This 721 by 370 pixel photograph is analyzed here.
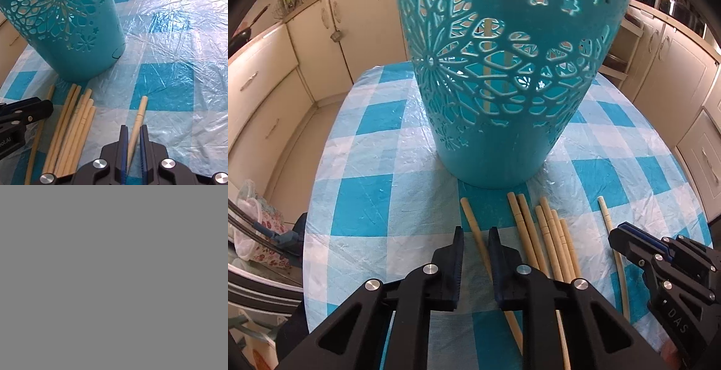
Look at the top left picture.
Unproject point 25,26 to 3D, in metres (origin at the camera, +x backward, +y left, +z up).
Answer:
(-0.129, 0.080, 0.057)

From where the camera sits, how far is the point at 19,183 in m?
0.14

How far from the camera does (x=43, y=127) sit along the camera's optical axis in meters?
0.17

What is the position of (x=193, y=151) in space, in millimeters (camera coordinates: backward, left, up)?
(-105, -54, -42)

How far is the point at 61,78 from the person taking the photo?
213 millimetres

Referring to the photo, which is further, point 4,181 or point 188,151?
point 4,181

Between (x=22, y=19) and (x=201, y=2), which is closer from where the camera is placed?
(x=22, y=19)

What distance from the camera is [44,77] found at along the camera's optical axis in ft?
0.75

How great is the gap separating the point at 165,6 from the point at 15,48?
121.6 centimetres

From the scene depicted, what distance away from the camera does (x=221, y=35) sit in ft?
0.52

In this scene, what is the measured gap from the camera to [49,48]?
0.497 ft

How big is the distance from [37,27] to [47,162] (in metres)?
0.12

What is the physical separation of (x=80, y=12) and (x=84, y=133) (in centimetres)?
10.4

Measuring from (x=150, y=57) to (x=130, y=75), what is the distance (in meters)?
0.03

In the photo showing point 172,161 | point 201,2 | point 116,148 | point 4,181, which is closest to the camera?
point 172,161

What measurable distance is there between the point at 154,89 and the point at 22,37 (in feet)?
4.32

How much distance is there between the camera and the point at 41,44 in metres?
0.15

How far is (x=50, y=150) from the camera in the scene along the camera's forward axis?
0.481 ft

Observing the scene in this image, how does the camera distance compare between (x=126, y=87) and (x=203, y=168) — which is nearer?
(x=203, y=168)

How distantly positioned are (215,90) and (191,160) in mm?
64

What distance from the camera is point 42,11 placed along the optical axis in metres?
0.12

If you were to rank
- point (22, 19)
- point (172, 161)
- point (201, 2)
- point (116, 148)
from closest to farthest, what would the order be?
point (172, 161) < point (116, 148) < point (22, 19) < point (201, 2)

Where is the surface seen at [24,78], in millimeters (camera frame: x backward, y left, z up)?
(-252, 148, 21)
